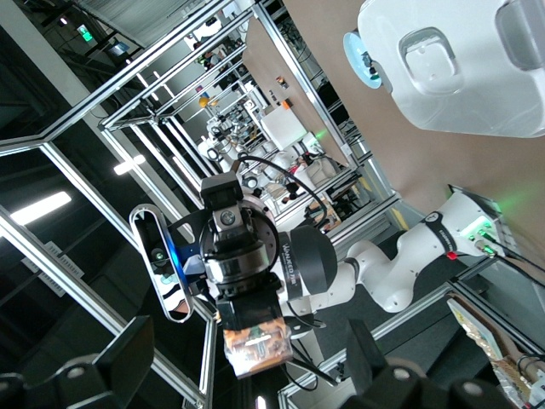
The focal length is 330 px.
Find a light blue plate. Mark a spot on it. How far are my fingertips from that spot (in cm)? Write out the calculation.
Where the fingertips would meet: at (252, 325), depth ≈ 16.4 cm
Light blue plate: at (354, 48), depth ≈ 95.4 cm
Forward = object depth − fingertip depth = 95.4 − 16.4 = 79.0 cm
Right of the fingertips ≈ 24.4 cm
Down from the fingertips ≈ -51.6 cm
Straight-line distance = √(forward² + right² + down²) = √(79.0² + 24.4² + (-51.6)²) = 97.5 cm
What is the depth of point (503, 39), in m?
0.319
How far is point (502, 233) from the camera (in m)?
0.894
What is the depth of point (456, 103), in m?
0.453
